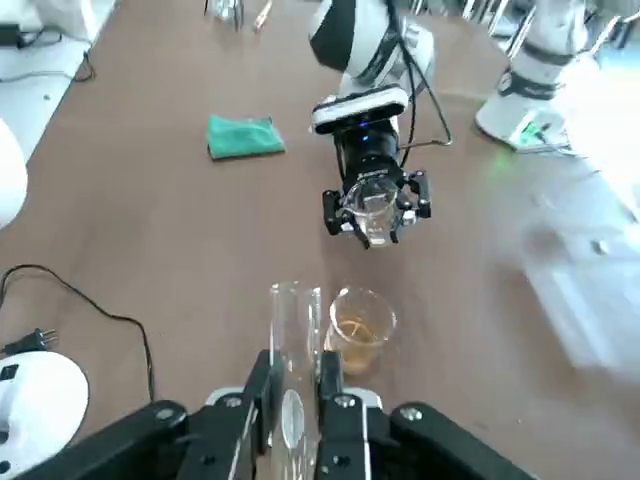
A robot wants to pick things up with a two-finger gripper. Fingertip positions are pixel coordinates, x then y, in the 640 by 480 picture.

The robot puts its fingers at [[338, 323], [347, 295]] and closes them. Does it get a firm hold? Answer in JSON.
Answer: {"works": false, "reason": "finger_hits_object"}

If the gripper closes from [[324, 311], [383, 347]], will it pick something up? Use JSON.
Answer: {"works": true}

